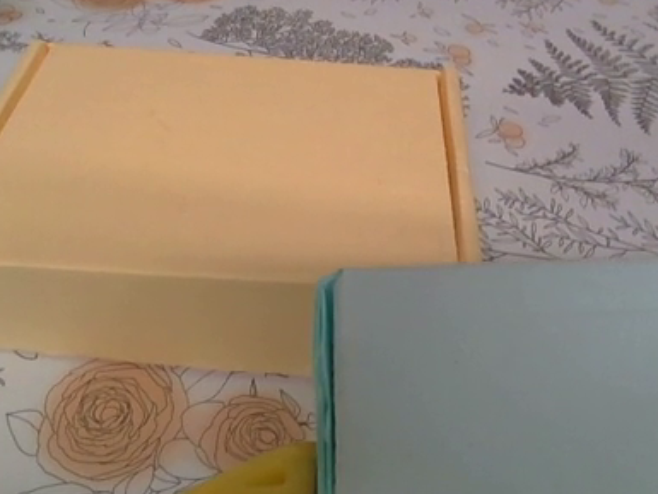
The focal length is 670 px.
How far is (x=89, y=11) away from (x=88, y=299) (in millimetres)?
202

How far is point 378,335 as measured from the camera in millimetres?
73

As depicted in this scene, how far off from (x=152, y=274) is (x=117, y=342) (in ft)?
0.11

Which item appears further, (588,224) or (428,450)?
(588,224)

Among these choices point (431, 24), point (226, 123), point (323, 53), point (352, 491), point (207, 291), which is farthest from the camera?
point (431, 24)

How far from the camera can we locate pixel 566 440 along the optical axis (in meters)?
0.06

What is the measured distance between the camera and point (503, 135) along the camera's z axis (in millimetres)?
281

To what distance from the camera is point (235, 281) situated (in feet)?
0.57

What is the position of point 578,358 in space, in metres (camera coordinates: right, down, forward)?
(0.026, 0.012, 0.069)

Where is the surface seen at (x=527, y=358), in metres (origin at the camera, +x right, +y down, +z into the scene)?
(0.021, 0.012, 0.070)

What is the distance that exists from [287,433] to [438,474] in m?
0.14

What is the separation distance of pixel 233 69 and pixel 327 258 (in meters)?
0.09

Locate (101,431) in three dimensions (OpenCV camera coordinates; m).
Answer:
(-0.064, 0.052, 0.188)

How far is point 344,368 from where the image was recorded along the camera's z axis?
0.07 meters

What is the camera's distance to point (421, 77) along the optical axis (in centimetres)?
23.5

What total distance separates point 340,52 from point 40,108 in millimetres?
150

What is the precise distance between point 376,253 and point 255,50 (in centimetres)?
17.0

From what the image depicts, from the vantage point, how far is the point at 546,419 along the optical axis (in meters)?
0.06

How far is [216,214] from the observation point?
0.611ft

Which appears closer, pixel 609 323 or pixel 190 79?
pixel 609 323

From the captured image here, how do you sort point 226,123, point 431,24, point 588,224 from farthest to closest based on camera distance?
point 431,24
point 588,224
point 226,123

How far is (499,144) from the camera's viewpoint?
0.912 ft

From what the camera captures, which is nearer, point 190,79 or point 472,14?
point 190,79
